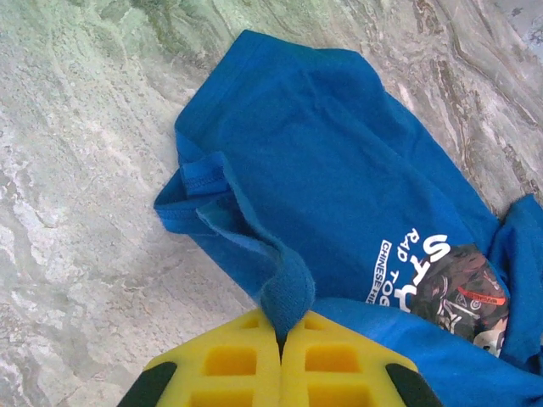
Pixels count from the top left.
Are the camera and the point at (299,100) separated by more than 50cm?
no
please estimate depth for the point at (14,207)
19.1cm
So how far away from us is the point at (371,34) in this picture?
34.8cm
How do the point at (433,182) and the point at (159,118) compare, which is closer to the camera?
the point at (159,118)
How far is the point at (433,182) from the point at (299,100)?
17.8cm
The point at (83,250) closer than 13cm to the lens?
no
